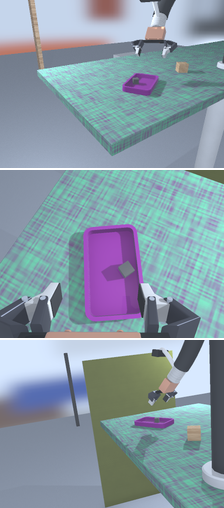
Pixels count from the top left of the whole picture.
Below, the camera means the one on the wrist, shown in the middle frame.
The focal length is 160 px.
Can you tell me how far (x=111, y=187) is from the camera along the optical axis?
0.31m

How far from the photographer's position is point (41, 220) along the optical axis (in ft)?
0.95

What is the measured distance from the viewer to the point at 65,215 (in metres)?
0.29

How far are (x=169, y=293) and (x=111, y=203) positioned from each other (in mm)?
187

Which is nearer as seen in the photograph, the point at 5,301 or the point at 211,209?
the point at 5,301

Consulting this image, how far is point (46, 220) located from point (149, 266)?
203 millimetres

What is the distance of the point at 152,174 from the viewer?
0.31 metres

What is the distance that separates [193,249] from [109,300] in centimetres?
16.3

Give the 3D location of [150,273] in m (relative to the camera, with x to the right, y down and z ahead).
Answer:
(0.062, 0.031, 0.257)

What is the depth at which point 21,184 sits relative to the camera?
1141 mm

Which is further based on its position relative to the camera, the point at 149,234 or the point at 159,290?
the point at 149,234

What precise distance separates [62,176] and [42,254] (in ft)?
0.54

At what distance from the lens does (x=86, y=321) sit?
0.787 ft

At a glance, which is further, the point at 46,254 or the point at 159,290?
the point at 46,254

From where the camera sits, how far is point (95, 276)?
0.26 m

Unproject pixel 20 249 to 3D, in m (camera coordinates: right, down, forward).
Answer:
(-0.161, -0.007, 0.276)

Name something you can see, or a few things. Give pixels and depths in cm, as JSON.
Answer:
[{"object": "tray", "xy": [106, 274], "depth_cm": 25.6}, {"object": "block", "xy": [126, 269], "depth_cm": 23.8}]

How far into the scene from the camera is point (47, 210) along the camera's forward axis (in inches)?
11.66
